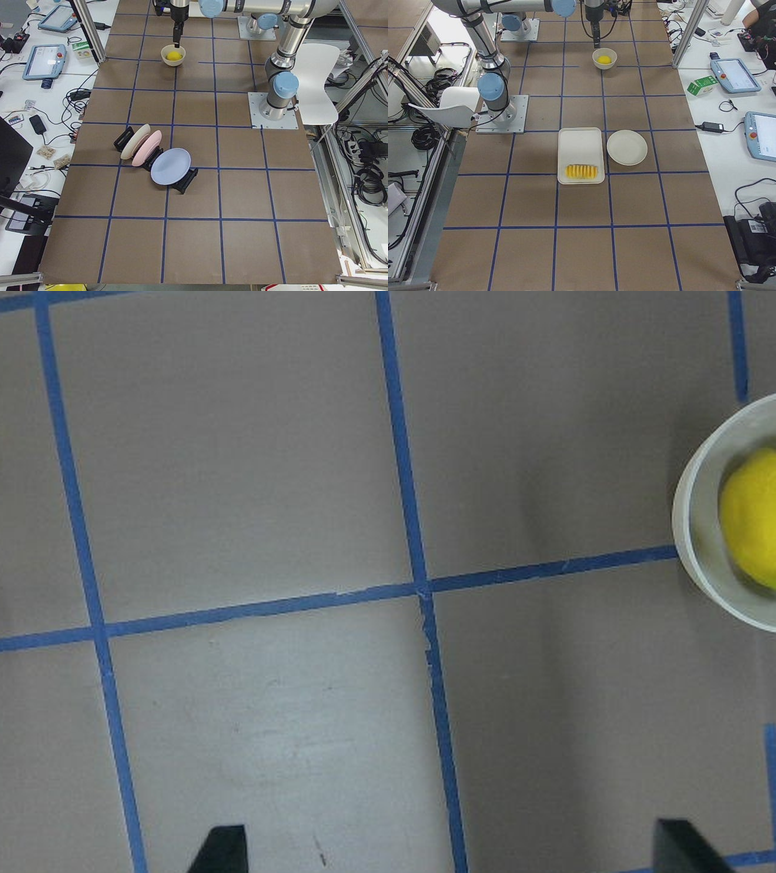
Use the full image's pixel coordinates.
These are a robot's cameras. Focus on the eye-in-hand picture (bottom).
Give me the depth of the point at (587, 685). around 48.4 centimeters
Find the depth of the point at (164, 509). around 48.1 centimeters
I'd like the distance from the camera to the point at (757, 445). around 46.2 centimeters
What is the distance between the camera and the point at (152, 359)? around 47.4 centimeters
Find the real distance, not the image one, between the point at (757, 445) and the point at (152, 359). around 43.0 centimeters
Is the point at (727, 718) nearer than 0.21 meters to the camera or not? no
